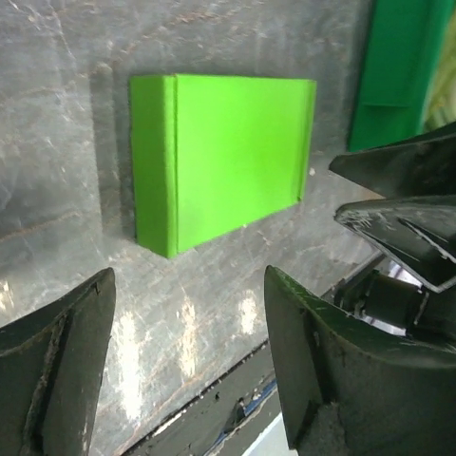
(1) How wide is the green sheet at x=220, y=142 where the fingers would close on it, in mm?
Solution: Approximately 79mm.
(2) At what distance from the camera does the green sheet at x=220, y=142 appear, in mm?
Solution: Approximately 180mm.
